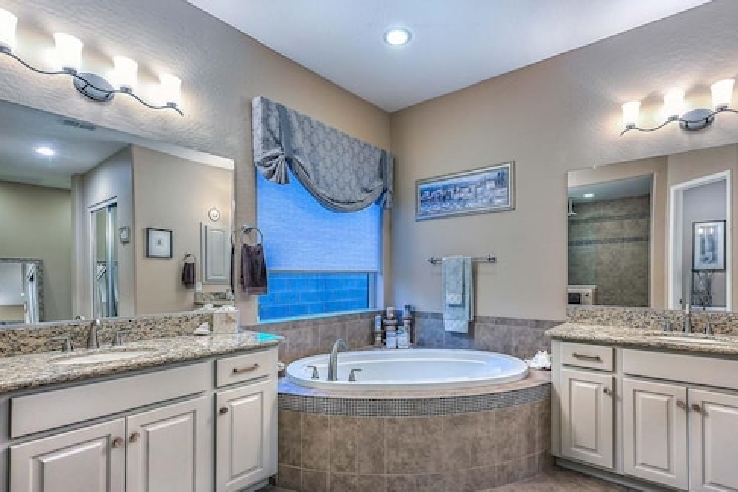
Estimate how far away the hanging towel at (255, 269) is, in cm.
256.4
